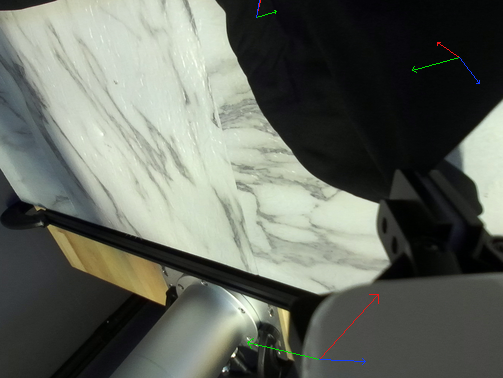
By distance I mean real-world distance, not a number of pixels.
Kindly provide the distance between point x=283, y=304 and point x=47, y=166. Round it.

37 cm

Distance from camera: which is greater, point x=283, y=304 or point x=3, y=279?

That's point x=3, y=279.

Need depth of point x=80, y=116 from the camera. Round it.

It's about 41 cm away.

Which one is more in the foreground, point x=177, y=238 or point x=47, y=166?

point x=177, y=238

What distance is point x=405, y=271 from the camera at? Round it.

11 cm or so.

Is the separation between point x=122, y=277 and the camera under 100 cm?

Yes

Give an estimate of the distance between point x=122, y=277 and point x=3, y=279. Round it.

Close to 22 cm.

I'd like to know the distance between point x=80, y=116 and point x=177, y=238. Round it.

It's about 17 cm.

